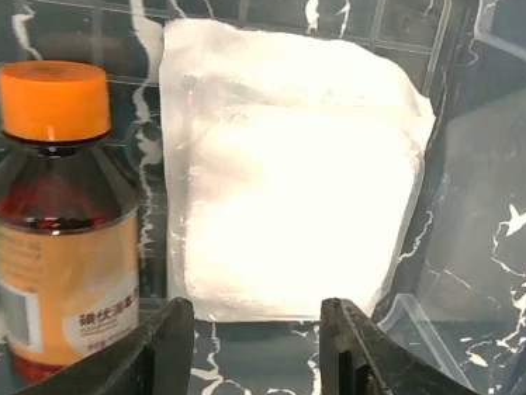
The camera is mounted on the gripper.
Question: How wide is the lid near (52, 99), so I know how far to open the claw?
[1] 0.027 meters
[2] 0.013 meters
Answer: 1

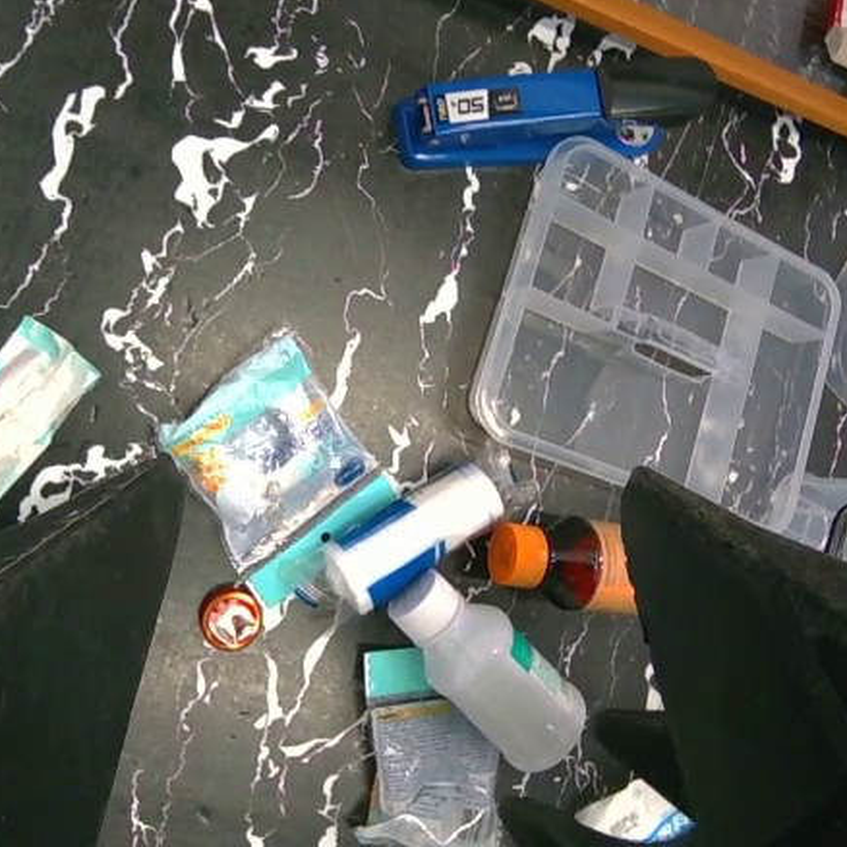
Question: How wide is the white bottle near (482, 664), so I know how far to open the claw?
[1] 0.064 meters
[2] 0.099 meters
[3] 0.154 meters
[4] 0.041 meters
Answer: 4

